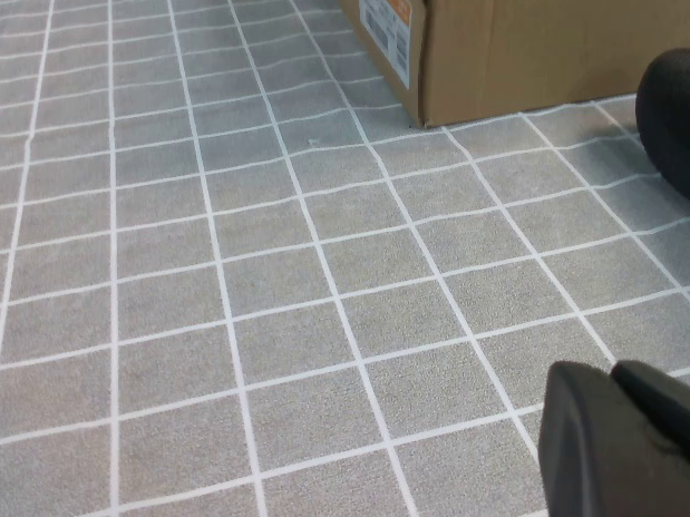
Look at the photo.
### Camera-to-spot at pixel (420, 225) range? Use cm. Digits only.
33.8

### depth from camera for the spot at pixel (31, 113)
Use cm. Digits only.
43.9

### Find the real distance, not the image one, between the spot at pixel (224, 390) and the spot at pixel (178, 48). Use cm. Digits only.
32.1

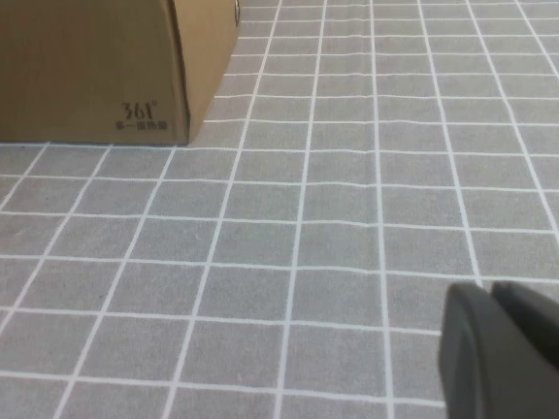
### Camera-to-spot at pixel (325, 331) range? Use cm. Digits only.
28.6

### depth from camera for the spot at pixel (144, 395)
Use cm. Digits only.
26.0

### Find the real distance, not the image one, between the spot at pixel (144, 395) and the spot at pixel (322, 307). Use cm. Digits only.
9.7

